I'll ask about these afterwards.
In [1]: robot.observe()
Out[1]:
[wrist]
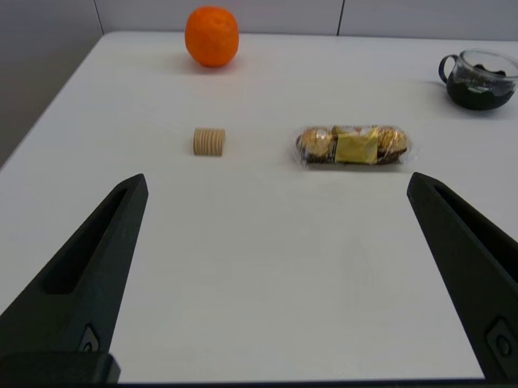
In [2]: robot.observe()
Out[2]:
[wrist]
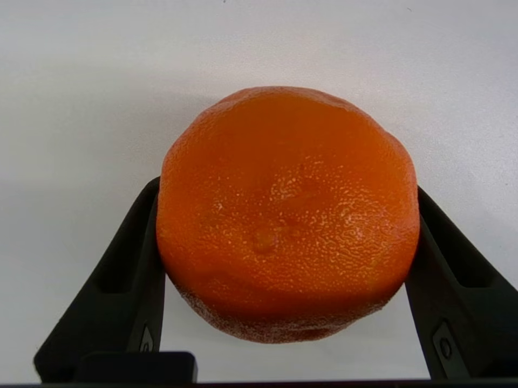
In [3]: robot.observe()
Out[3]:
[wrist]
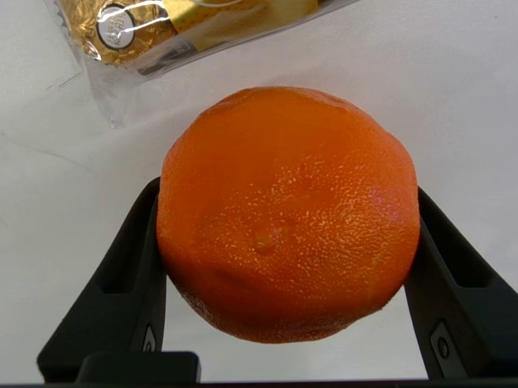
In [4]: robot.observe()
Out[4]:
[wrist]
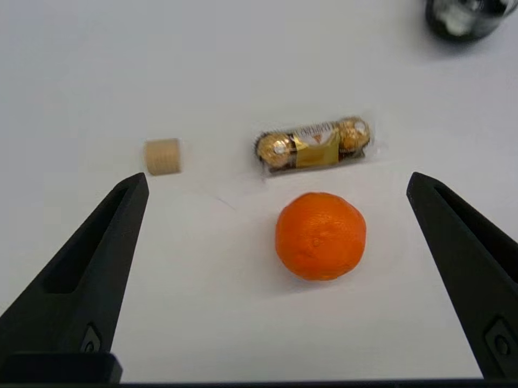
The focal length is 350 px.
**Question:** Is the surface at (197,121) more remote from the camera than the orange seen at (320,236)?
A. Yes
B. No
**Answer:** A

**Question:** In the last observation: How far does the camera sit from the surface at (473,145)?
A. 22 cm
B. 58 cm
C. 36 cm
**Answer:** C

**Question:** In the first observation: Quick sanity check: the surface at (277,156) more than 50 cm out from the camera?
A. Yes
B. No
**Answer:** B

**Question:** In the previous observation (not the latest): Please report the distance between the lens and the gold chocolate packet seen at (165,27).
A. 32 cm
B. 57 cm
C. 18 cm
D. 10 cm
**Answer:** D

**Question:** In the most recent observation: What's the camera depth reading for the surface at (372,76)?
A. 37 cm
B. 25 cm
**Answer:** A

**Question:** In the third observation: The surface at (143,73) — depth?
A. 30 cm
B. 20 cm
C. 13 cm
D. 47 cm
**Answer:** C

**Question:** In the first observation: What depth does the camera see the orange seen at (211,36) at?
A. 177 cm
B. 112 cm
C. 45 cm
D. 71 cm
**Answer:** C

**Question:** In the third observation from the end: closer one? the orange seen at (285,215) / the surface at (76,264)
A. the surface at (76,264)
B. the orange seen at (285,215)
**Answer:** B

